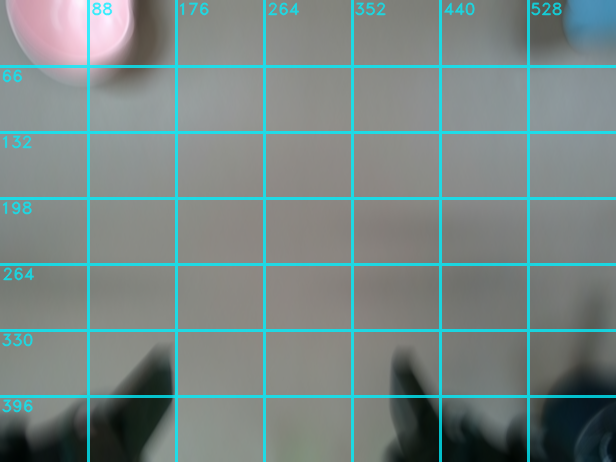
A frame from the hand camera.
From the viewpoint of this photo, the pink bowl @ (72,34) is 0.468m away.
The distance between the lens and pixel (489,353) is 0.602m.
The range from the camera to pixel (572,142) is 0.521m.
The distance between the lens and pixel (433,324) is 0.587m.
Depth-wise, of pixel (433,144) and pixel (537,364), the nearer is pixel (433,144).
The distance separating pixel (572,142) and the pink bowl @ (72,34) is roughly 0.685m.
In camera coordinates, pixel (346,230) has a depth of 0.545m.
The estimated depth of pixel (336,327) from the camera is 0.585m.
